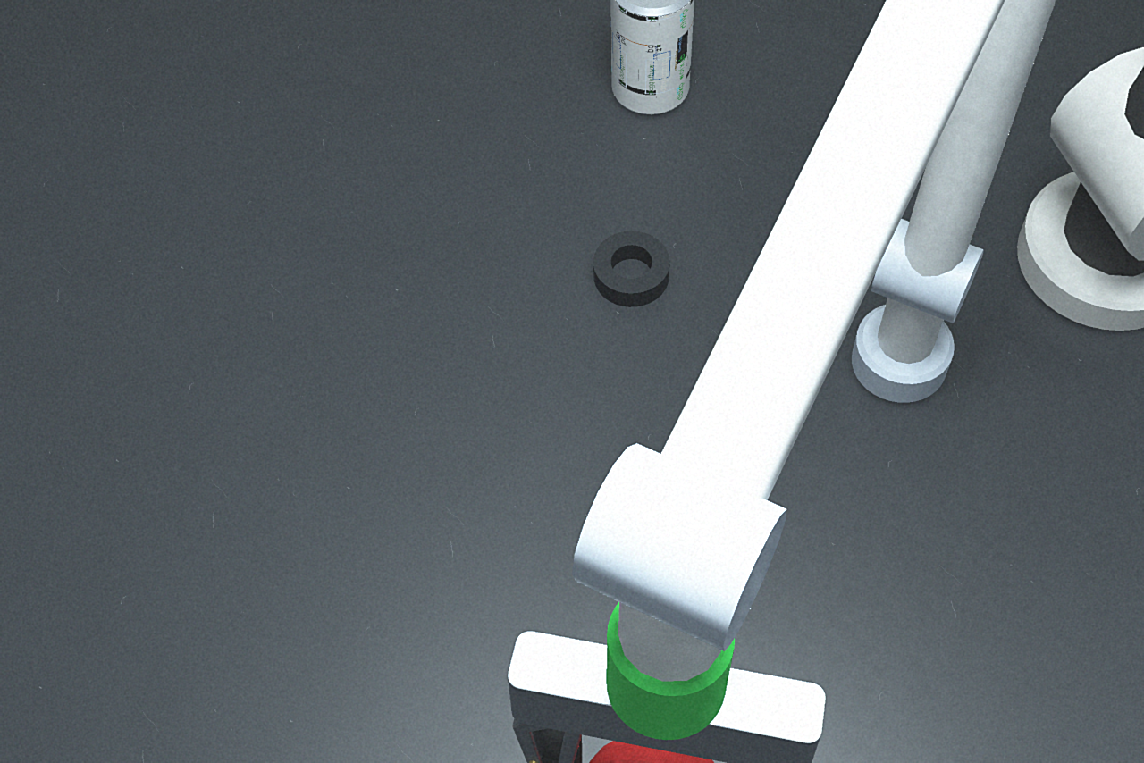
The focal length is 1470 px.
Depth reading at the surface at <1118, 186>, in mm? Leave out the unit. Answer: 1007
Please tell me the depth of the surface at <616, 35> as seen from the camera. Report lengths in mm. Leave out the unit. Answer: 1179
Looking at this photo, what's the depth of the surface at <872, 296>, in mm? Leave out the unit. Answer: 1139
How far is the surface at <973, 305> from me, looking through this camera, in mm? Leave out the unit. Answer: 1132
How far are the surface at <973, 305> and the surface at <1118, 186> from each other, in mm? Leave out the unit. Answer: 160
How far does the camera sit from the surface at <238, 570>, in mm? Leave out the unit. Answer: 1037
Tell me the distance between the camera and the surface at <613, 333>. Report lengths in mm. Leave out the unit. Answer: 1129
